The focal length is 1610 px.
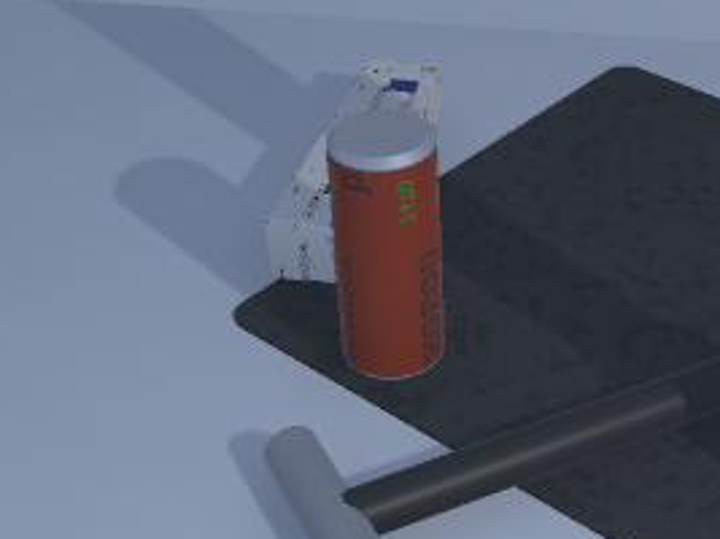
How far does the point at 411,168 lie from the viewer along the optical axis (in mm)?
748

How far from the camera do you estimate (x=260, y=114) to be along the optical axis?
41.37 inches

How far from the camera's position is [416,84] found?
0.989m

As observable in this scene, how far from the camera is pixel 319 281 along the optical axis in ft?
2.928

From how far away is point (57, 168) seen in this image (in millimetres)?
1011
